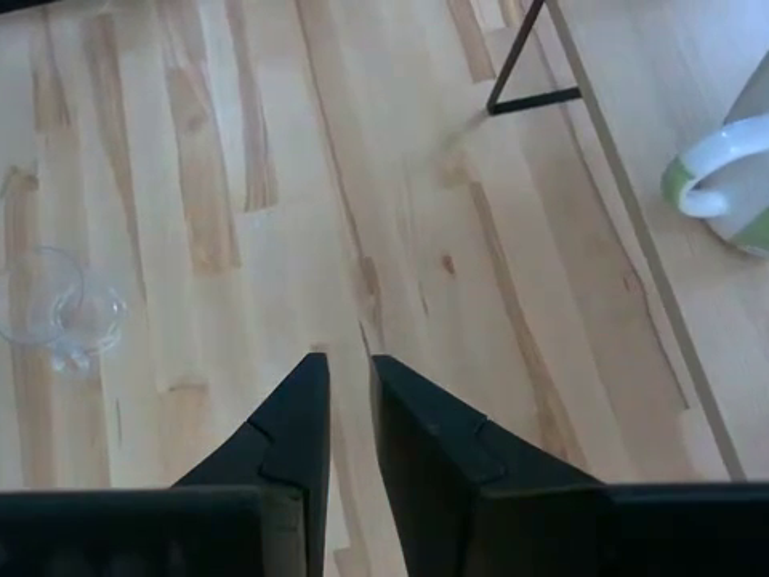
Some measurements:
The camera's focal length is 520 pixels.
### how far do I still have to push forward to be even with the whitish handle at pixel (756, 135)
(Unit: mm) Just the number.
136

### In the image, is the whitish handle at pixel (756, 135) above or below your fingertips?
Above

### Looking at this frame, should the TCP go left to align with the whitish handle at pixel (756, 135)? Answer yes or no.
No

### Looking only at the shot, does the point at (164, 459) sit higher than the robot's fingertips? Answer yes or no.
No

